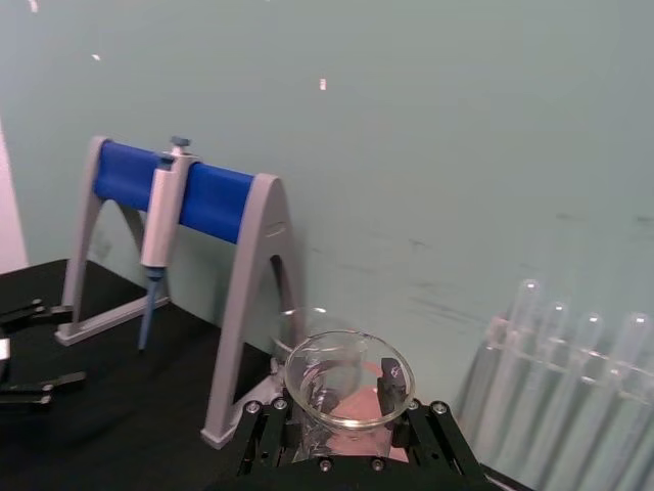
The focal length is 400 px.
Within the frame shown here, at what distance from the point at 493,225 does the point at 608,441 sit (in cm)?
21.4

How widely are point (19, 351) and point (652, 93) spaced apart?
713 mm

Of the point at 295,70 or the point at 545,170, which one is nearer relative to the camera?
the point at 545,170

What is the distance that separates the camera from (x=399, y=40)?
0.366 metres

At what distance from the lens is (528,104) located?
0.322 meters

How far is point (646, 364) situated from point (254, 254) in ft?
1.114

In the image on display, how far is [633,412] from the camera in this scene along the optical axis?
33.3 centimetres

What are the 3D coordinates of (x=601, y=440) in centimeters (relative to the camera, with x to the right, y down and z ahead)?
(24.6, 17.3, 35.4)

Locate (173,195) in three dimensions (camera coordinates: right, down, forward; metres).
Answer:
(-0.156, -0.051, 0.413)

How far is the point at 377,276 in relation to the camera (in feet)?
1.458

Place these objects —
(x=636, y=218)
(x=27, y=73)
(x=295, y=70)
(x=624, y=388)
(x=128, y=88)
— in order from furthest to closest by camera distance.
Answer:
(x=27, y=73) → (x=128, y=88) → (x=295, y=70) → (x=624, y=388) → (x=636, y=218)

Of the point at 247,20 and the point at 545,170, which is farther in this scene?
the point at 247,20

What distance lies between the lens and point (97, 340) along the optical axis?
1.834 feet

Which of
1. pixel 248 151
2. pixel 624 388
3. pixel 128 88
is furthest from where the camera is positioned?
pixel 128 88

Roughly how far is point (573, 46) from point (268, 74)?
300 millimetres

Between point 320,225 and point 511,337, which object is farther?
point 320,225

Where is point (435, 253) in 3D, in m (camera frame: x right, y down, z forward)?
(0.111, 0.007, 0.400)

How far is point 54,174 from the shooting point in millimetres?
802

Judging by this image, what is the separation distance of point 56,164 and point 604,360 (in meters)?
0.925

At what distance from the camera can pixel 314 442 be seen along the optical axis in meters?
0.137

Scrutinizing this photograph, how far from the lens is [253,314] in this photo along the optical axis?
571 mm

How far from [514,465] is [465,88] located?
37.4cm

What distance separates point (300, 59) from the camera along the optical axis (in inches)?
16.83
